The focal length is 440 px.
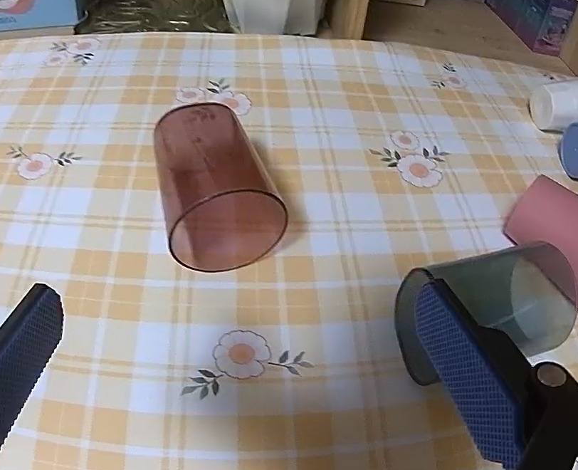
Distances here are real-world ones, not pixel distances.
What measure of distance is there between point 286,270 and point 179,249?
0.072 metres

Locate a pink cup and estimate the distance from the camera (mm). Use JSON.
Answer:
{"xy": [574, 241], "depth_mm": 251}

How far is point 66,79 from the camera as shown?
37.4 cm

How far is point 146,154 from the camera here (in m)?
0.324

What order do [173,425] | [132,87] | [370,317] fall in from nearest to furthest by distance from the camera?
[173,425] → [370,317] → [132,87]

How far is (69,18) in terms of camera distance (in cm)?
48.7

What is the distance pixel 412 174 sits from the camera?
1.134 feet

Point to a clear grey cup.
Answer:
(517,305)

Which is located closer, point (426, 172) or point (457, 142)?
point (426, 172)

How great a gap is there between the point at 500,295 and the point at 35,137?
14.14 inches

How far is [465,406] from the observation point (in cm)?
8.8

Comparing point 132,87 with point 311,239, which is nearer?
point 311,239

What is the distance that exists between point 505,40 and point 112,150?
627 millimetres

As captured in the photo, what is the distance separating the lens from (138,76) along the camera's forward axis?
1.271ft

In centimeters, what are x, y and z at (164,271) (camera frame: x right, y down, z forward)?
(-7.6, 2.4, 26.4)

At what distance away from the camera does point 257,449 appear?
207 millimetres

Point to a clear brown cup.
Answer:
(218, 199)

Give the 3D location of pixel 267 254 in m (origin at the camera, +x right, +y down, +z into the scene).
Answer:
(-0.014, 0.013, 0.282)

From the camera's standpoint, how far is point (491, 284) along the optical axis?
0.209m

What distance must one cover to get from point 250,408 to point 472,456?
0.129 meters
